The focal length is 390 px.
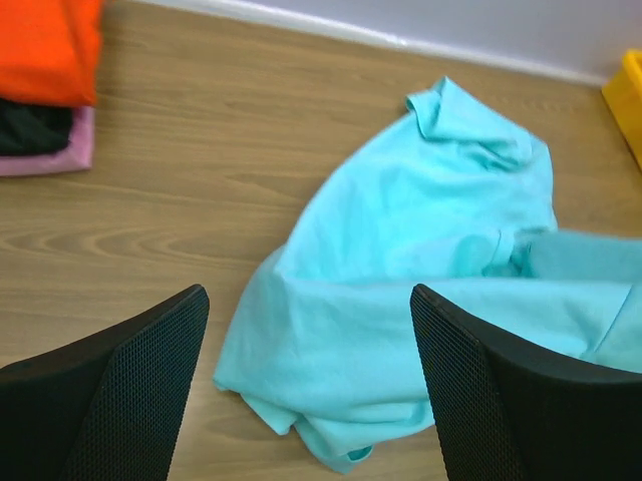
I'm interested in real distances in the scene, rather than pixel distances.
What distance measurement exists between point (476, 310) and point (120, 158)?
331 millimetres

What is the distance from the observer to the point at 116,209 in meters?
0.339

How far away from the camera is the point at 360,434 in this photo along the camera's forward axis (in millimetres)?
273

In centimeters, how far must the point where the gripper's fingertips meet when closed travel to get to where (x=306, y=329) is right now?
12.1

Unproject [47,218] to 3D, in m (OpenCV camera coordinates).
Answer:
(-0.228, -0.022, 0.321)

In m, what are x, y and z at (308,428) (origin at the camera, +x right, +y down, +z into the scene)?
(-0.011, 0.134, 0.287)

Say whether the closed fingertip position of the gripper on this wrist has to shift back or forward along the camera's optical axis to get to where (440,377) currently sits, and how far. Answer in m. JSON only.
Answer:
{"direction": "back", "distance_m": 0.034}

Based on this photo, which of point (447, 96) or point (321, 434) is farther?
point (447, 96)

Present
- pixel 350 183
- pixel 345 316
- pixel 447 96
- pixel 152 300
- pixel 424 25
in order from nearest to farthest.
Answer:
1. pixel 345 316
2. pixel 152 300
3. pixel 350 183
4. pixel 447 96
5. pixel 424 25

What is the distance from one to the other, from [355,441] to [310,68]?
1.331ft

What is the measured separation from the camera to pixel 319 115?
44.4 cm

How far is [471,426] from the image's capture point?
9.1 centimetres

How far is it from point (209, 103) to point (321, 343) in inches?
11.30

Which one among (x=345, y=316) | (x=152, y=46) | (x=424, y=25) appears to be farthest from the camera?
(x=424, y=25)

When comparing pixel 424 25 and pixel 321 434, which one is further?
pixel 424 25

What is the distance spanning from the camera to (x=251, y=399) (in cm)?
28.3

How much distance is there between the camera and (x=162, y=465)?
11.0 centimetres

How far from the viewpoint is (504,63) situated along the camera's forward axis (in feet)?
1.891

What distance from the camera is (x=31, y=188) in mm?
328

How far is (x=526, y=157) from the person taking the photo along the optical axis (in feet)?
1.541

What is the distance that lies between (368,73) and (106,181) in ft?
1.087

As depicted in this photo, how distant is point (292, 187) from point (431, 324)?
0.288 meters

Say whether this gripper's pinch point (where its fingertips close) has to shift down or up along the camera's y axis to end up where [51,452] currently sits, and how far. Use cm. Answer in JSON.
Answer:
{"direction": "down", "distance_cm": 1.7}

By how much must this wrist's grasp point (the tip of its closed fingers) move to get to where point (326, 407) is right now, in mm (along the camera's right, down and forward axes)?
(8, 90, 113)

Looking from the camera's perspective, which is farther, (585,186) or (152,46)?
(585,186)

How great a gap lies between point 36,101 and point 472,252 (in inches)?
15.77

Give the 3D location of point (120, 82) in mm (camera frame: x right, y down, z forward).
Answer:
(-207, -166, 397)
